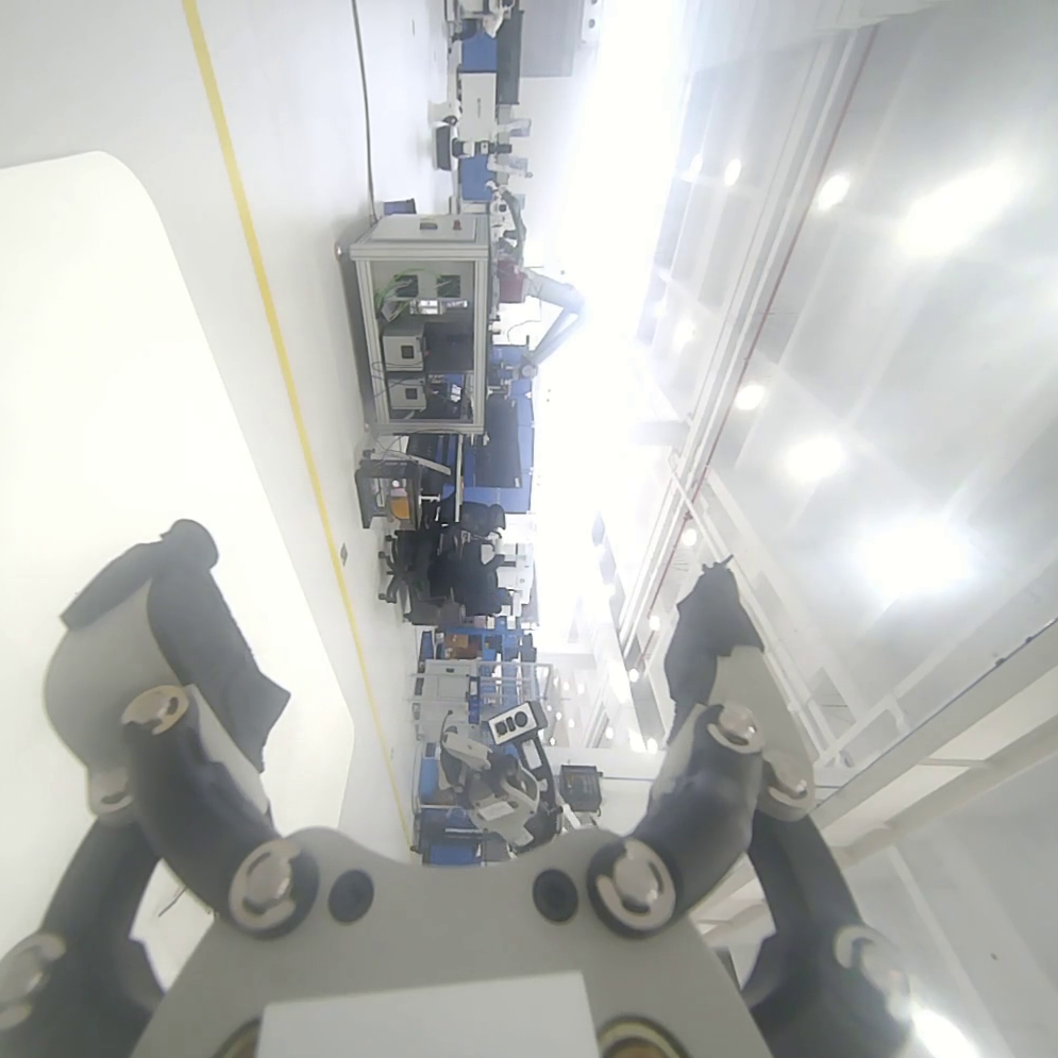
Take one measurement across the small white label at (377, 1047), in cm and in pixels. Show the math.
Actual span ≈ 3.5 cm
Opposite edges: (258, 1047), (597, 1047)
Apparent span = 597 - 258 = 339 px
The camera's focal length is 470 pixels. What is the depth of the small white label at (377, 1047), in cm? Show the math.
Depth = focal length * actual span / apparent span = 470 * 3.5 / 339 = 4.9 cm
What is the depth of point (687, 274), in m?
6.413
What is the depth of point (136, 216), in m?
0.366
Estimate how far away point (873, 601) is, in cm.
398.8
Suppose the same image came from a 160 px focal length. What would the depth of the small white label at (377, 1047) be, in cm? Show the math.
Depth = focal length * actual span / apparent span = 160 * 3.5 / 339 = 1.7 cm
